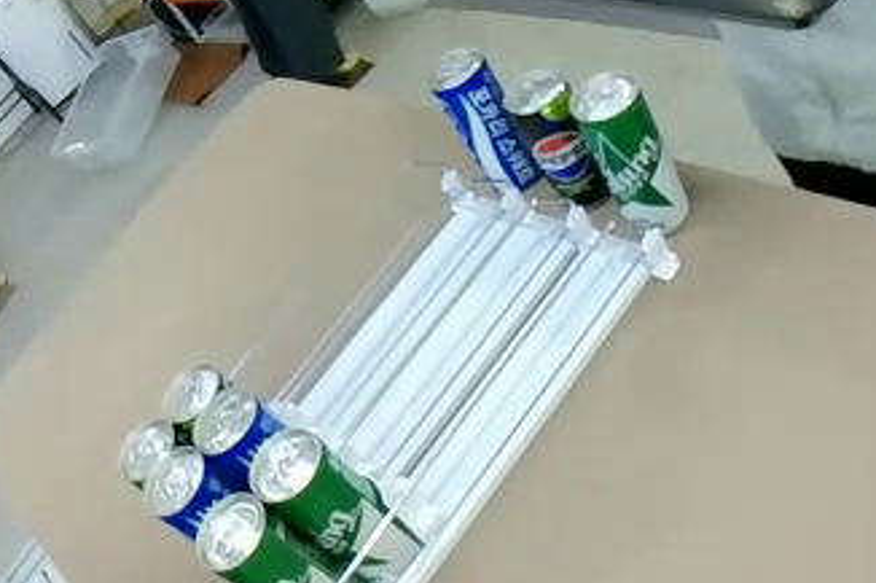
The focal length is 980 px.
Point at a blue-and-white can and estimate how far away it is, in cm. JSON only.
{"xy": [237, 425], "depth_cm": 61.6}
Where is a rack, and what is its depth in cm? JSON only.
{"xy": [433, 380], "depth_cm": 75.7}
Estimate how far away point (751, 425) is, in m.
0.62
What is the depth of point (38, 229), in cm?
333.2
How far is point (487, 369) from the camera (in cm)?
74.1
